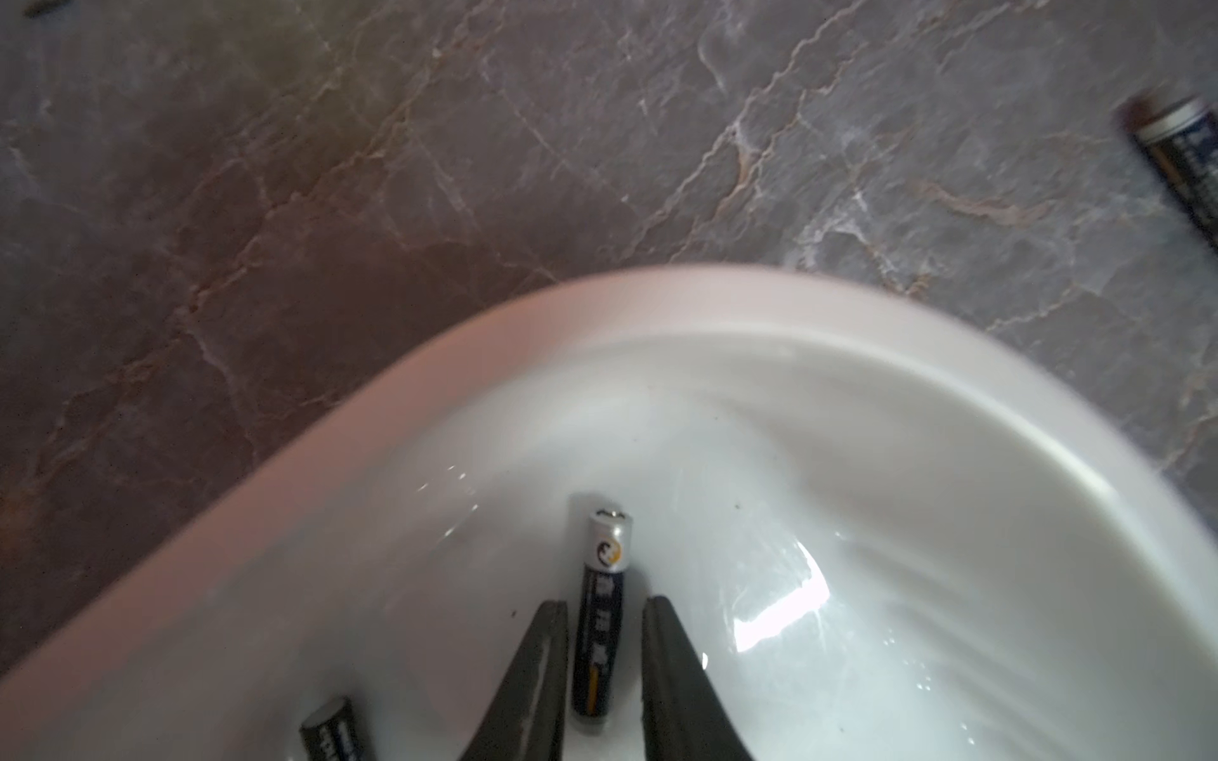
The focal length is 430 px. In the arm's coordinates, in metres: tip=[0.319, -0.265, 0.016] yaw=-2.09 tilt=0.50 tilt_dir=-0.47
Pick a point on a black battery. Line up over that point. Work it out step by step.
Black battery: pixel (606, 566)
Where the gripper would land: (605, 617)
Gap right in the image ≈ 0.001 m
Gap up in the image ≈ 0.011 m
Image right, in the arm's axes = (cos(yaw), sin(yaw)) = (cos(-2.09), sin(-2.09)) = (-0.496, -0.868)
Image up, in the arm's axes = (-sin(yaw), cos(yaw)) = (0.868, -0.496)
Move = gap right × image right + gap up × image up = 0.001 × (-0.496, -0.868) + 0.011 × (0.868, -0.496) = (0.009, -0.006) m
Target = tip + move = (0.319, -0.265) + (0.009, -0.006) = (0.328, -0.271) m
Distance to move = √(0.009² + (-0.006)²) = 0.011 m
Lined up before the move (within 0.02 m)? 0.011 < 0.02, so yes
